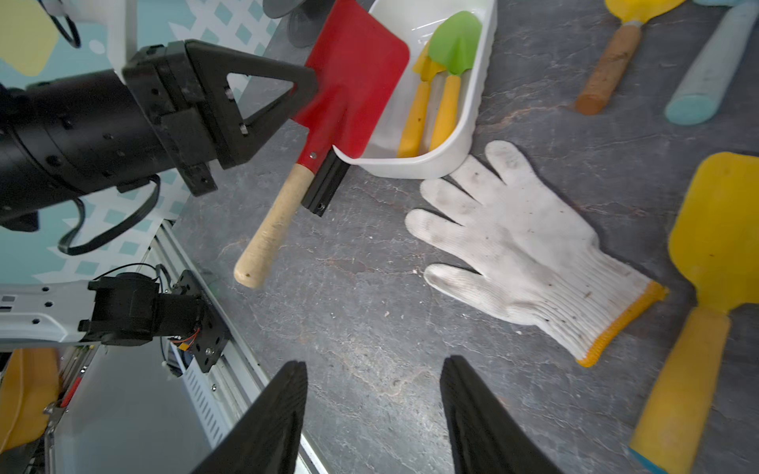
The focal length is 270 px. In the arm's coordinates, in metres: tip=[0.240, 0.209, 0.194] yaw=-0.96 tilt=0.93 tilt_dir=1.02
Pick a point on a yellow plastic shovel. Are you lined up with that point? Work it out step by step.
Yellow plastic shovel: at (686, 394)
Where the gripper would land if lowered straight down: (470, 354)
Error right in the picture ≈ 0.131 m
Error up in the picture ≈ -0.016 m
Picture right, in the arm's axes = (cos(yaw), sin(yaw)) = (cos(-0.96), sin(-0.96)) = (0.574, -0.819)
Picture up, in the arm's axes = (-sin(yaw), cos(yaw)) = (0.819, 0.574)
Move = error right · picture right + error up · picture up = 0.131 · (0.574, -0.819) + (-0.016) · (0.819, 0.574) = (0.062, -0.116) m
New position = tip + move = (0.240, 0.209) + (0.062, -0.116) = (0.302, 0.093) m
Distance to move = √(0.062² + (-0.116)²) = 0.132 m
Lined up (within 0.02 m)? 0.132 ≥ 0.02, so no
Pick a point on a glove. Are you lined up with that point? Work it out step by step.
Glove: at (549, 282)
Where the gripper would land if lowered straight down: (470, 354)
Error right in the picture ≈ 0.073 m
Error up in the picture ≈ 0.055 m
Picture right, in the arm's axes = (cos(yaw), sin(yaw)) = (cos(-0.96), sin(-0.96)) = (0.574, -0.819)
Picture up, in the arm's axes = (-sin(yaw), cos(yaw)) = (0.819, 0.574)
Move = error right · picture right + error up · picture up = 0.073 · (0.574, -0.819) + 0.055 · (0.819, 0.574) = (0.087, -0.028) m
New position = tip + move = (0.240, 0.209) + (0.087, -0.028) = (0.327, 0.181) m
Distance to move = √(0.087² + (-0.028)²) = 0.091 m
Lined up (within 0.02 m)? 0.091 ≥ 0.02, so no
